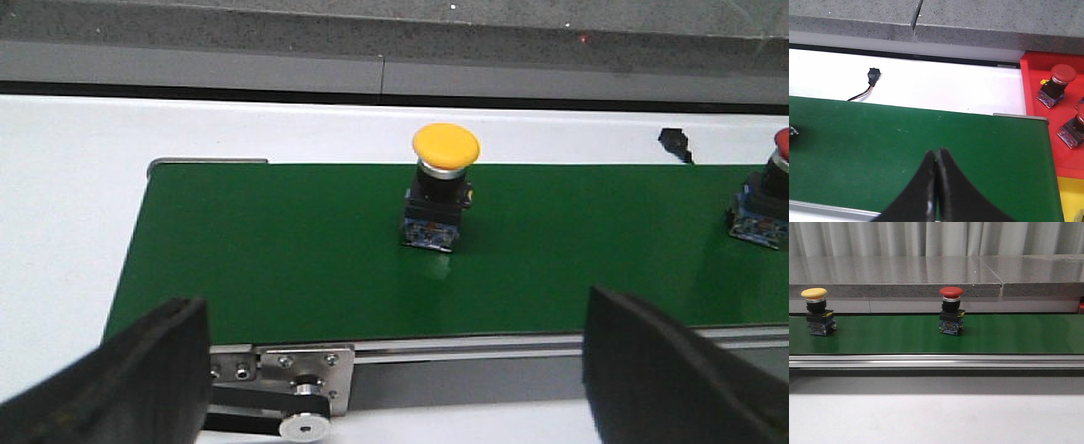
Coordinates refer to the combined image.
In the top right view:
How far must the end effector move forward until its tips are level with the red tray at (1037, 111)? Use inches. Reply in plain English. In the pointing direction, the distance still to close between the jaws and the red tray at (1037, 111) is 11.2 inches.
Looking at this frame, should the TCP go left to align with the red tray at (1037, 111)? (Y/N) N
